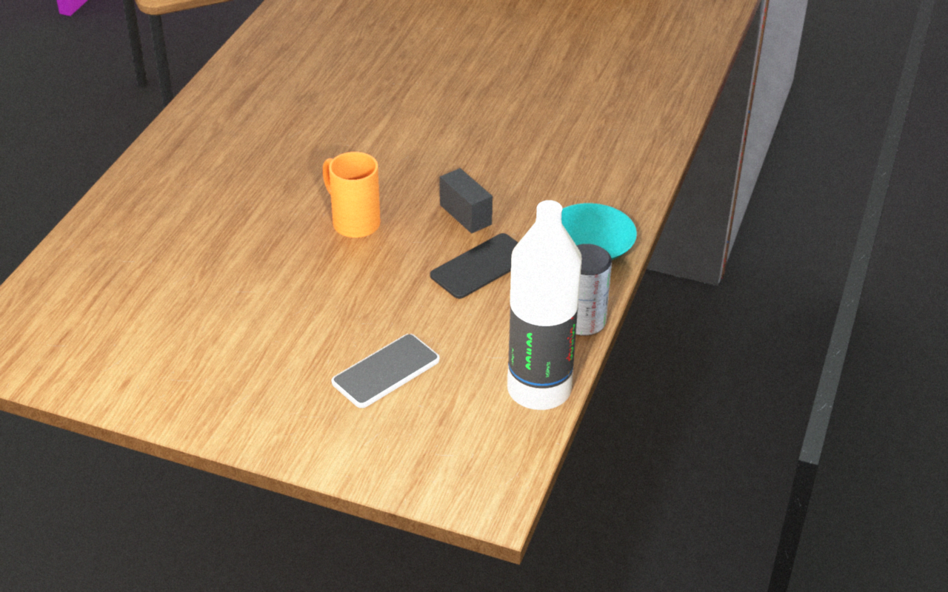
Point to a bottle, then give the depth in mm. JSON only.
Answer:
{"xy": [543, 312], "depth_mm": 1840}

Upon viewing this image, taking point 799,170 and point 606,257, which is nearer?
point 606,257

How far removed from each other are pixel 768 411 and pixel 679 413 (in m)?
0.186

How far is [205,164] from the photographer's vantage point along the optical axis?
2360mm

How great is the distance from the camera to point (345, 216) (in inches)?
86.67

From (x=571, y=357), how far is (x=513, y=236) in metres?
0.359

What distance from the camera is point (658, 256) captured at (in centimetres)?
331.4

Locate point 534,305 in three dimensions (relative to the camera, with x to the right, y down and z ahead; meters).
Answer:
(0.076, 0.013, 1.836)

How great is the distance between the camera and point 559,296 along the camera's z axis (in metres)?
1.826

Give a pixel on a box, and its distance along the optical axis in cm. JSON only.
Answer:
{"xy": [466, 200], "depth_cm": 220.6}

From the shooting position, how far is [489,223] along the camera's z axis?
224.5cm

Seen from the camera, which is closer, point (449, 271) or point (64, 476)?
point (449, 271)

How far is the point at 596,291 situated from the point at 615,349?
1.160 metres

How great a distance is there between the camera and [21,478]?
9.404 ft

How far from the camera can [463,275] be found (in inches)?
84.62

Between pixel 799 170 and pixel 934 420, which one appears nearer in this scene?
pixel 934 420

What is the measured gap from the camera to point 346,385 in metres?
1.977

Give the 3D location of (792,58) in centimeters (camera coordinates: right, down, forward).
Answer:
(82.5, -61.5, 376.3)

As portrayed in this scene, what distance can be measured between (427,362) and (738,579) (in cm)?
98.5
